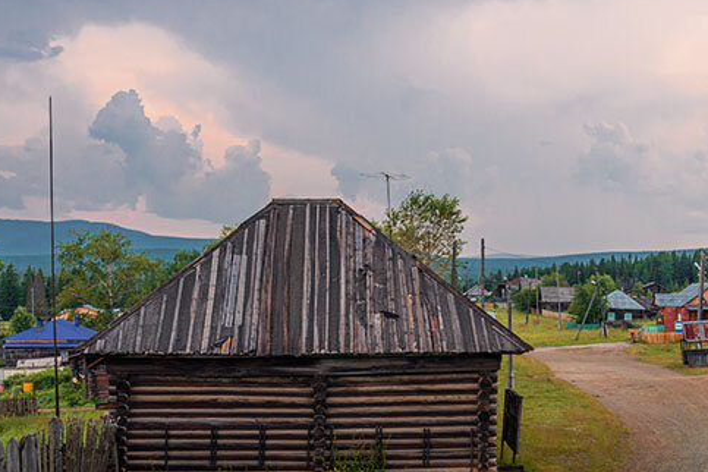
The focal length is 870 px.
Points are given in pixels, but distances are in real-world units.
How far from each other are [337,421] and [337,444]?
0.49 metres

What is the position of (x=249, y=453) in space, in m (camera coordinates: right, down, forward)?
(-2.16, 4.65, 19.21)

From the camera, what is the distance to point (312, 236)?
21674mm

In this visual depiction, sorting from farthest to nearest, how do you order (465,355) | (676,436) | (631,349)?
(631,349) → (676,436) → (465,355)

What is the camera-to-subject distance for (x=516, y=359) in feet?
186

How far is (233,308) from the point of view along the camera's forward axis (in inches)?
789

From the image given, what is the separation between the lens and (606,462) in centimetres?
2233

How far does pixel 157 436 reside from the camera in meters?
19.6

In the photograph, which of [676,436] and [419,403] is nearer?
[419,403]

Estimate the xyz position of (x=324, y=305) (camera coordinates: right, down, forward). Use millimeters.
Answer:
(-611, 1572, 19870)

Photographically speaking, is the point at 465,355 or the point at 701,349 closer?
the point at 465,355

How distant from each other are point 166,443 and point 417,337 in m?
5.84

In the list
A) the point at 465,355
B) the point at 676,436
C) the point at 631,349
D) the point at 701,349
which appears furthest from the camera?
the point at 631,349

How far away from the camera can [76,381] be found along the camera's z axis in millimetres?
53712

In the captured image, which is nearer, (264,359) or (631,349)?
(264,359)

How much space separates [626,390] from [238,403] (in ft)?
81.5

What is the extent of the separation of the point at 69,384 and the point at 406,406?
40324mm

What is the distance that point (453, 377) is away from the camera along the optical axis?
19171 millimetres

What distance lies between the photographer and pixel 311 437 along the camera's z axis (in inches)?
749

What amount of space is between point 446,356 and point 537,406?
16.1 meters

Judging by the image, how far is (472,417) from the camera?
19.2m

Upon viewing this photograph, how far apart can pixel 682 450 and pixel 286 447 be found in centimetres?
1160

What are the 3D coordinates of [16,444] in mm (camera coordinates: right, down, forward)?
(-5203, 3253, 14473)
